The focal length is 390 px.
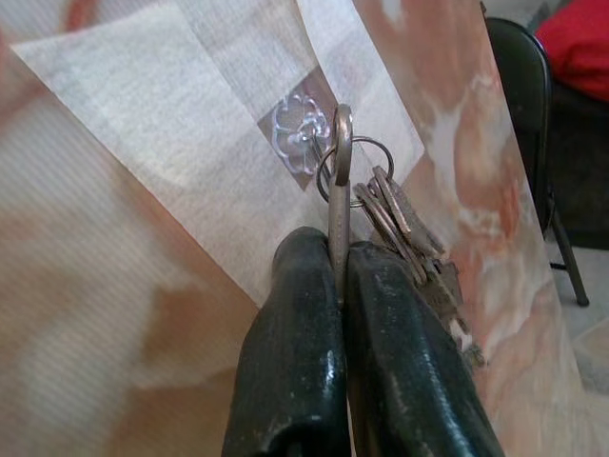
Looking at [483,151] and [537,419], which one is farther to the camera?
[537,419]

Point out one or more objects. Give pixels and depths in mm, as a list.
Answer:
- hook [303,133]: 113 mm
- keys [400,228]: 118 mm

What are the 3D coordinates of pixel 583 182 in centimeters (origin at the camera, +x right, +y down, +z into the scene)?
(65.5, -10.2, 90.0)

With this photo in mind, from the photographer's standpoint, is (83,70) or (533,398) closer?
(83,70)

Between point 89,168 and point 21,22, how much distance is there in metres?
0.03

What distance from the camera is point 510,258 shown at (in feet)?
0.78

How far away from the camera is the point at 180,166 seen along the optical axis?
0.288 feet

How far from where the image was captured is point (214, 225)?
3.67 inches

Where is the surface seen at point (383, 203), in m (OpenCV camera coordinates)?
(0.025, -0.007, 0.122)

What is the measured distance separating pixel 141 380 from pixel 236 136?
0.197ft

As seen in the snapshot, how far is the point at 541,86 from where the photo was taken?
0.61 m

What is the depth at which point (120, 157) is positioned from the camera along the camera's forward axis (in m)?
0.08

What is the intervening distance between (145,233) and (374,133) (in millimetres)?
86

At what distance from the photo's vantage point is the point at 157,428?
0.274 ft

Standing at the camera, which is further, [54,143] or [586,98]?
[586,98]

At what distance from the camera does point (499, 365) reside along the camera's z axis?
22.7 cm

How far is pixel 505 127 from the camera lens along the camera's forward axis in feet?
0.76

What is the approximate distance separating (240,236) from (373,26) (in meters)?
0.09
